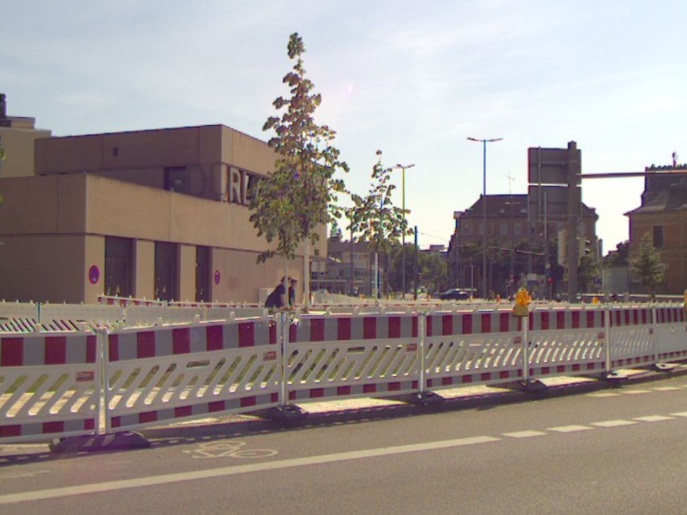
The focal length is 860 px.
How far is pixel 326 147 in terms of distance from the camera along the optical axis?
624 inches

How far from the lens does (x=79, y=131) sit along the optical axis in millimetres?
35074

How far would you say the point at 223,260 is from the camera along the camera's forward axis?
3382 centimetres

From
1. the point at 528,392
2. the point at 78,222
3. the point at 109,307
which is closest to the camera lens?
the point at 528,392

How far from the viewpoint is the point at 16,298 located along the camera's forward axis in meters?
21.1

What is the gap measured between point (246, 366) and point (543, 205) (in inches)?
670

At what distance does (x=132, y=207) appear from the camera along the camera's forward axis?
2708cm

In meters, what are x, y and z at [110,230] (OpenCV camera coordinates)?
(-7.37, -0.83, 26.38)

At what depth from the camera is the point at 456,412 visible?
1042 cm

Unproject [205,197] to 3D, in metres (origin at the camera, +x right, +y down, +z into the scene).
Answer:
(-5.31, -2.21, 32.29)

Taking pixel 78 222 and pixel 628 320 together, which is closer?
pixel 628 320

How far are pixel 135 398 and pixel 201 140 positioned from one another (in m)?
24.2

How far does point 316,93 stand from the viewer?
1605 cm

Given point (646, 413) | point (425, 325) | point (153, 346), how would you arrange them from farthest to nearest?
point (425, 325) > point (646, 413) > point (153, 346)

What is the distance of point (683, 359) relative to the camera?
54.0 ft

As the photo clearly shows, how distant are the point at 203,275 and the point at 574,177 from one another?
13680 millimetres

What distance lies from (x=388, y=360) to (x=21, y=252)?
551 inches

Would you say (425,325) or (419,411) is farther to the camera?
(425,325)

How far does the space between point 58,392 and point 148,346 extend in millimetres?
3236

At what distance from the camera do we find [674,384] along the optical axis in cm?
1284

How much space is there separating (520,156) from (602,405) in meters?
19.8

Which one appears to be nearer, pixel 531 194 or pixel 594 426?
pixel 594 426

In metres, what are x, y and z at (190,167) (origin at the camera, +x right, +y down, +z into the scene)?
(-6.09, -3.46, 33.44)
